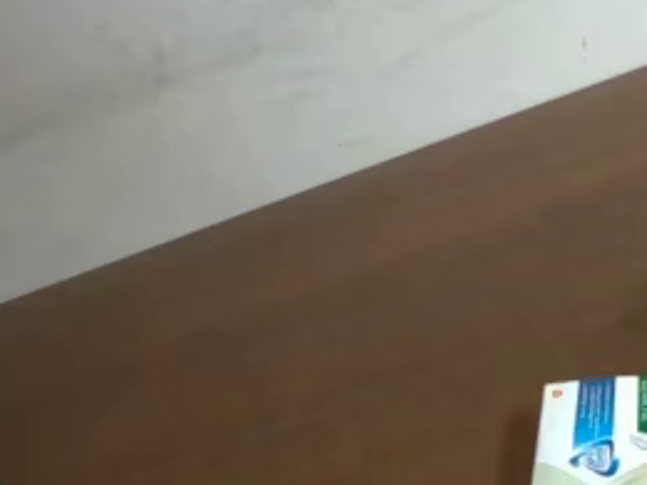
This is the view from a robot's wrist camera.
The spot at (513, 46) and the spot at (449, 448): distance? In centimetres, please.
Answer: 35.0 centimetres
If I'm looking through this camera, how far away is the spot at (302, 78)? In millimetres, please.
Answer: 604 millimetres
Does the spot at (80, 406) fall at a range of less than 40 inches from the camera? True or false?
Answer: true
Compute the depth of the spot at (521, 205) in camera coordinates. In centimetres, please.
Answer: 48.9 centimetres
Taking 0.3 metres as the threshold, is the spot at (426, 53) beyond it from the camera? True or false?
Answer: true
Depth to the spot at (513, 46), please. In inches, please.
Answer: 23.1 inches
